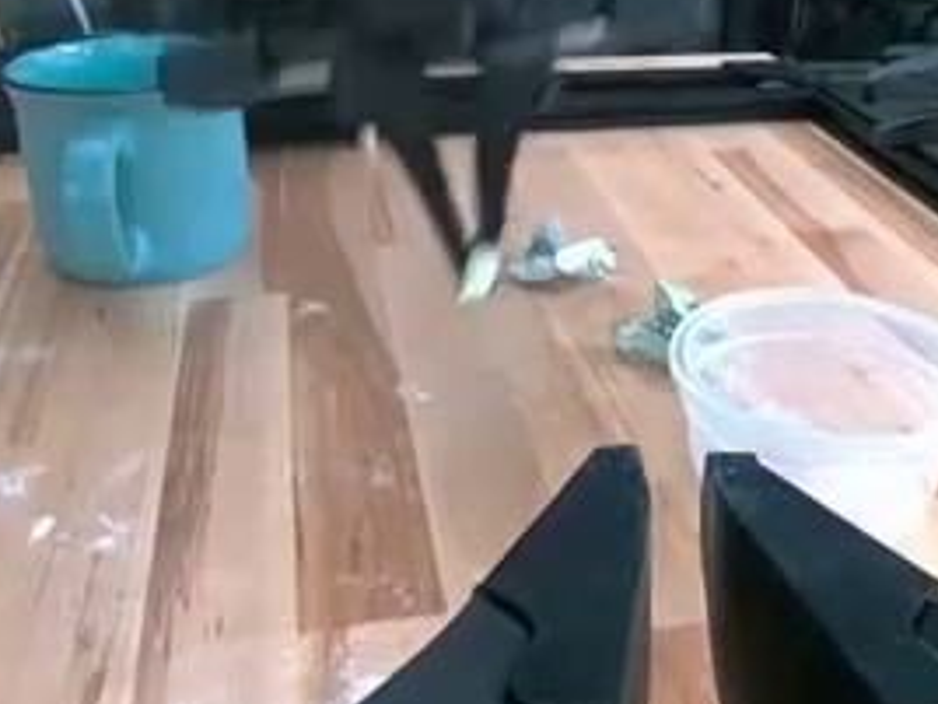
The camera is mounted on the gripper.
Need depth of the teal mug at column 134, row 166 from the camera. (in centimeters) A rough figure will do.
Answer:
49
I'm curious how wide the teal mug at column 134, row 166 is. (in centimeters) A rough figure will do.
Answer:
9
